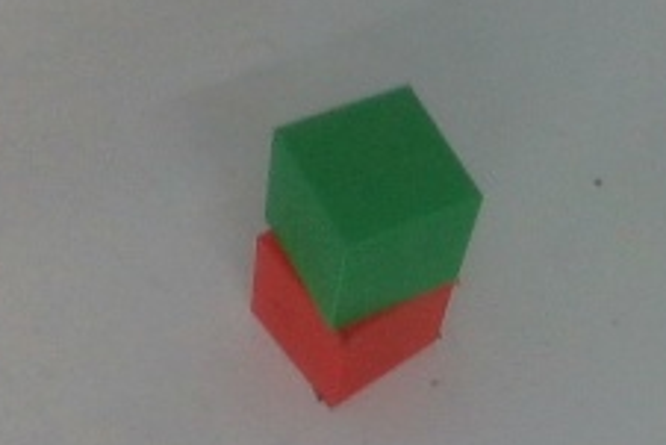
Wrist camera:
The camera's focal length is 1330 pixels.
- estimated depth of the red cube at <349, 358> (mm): 460
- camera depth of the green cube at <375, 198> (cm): 41
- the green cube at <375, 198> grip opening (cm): 7
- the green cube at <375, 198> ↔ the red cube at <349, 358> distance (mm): 73
